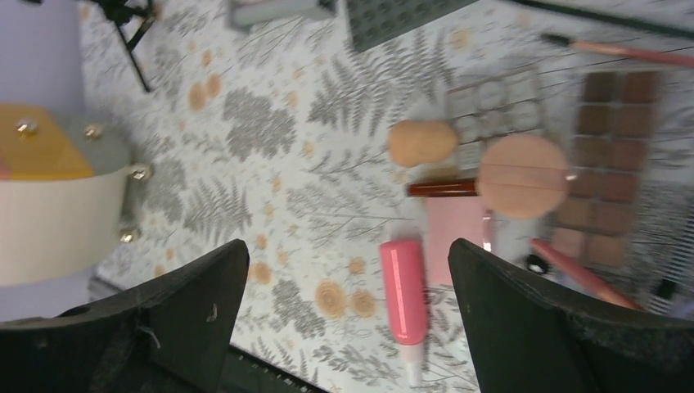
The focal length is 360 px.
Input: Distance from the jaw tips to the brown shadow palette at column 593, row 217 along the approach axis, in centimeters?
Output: The brown shadow palette at column 593, row 217 is 6.1 cm ahead.
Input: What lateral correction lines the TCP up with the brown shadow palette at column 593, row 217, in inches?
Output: 6.5 in right.
